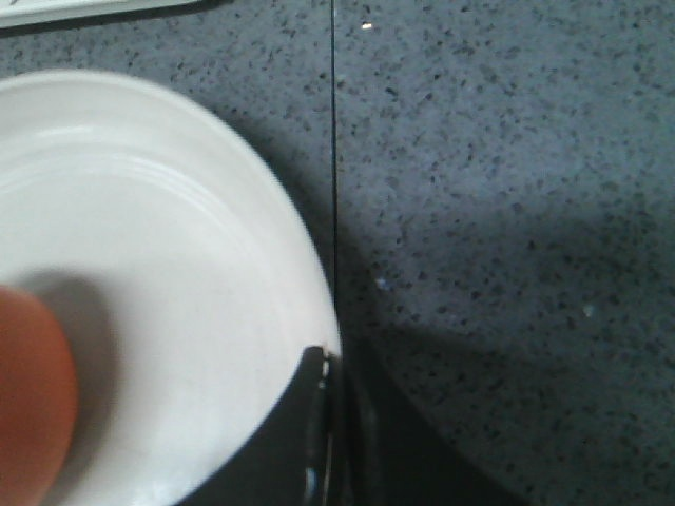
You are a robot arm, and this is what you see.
Q: please estimate depth for pixel (81, 468)
Give it in meters. Roughly is fine. Answer in JSON.
A: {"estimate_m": 0.14}
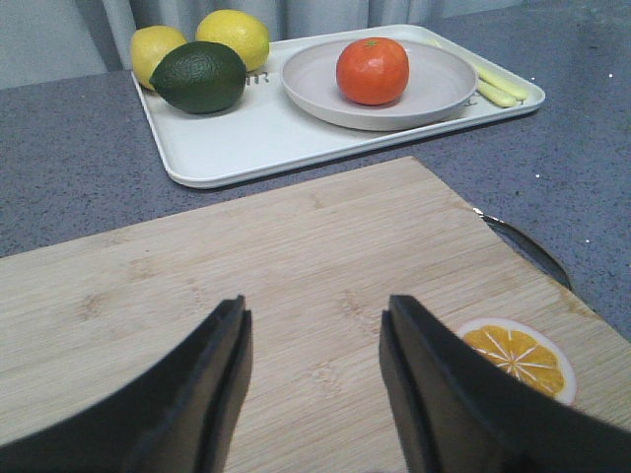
Q: please estimate depth for pixel (342, 408)
Give it in meters. Roughly is fine. Answer in JSON.
A: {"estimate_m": 0.22}
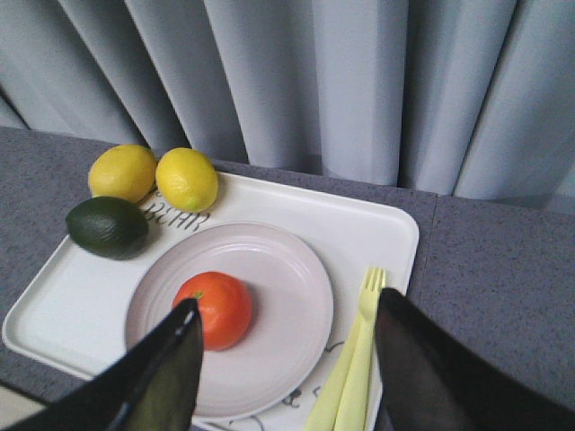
Q: please estimate depth for pixel (254, 132)
Give it in meters. Roughly is fine. Answer in JSON.
A: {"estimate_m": 0.51}
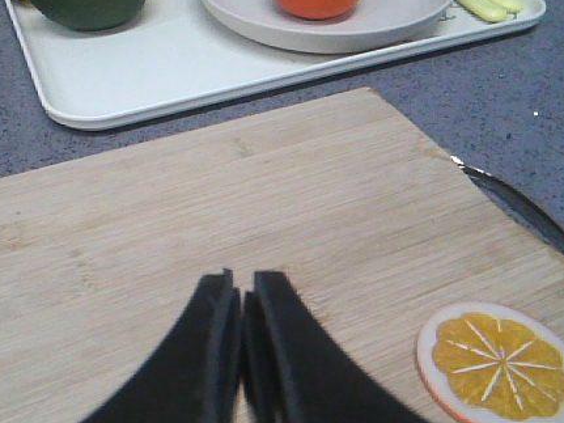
Q: please estimate depth for pixel (414, 249)
Give it in meters. Roughly is fine. Answer in JSON.
A: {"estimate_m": 0.29}
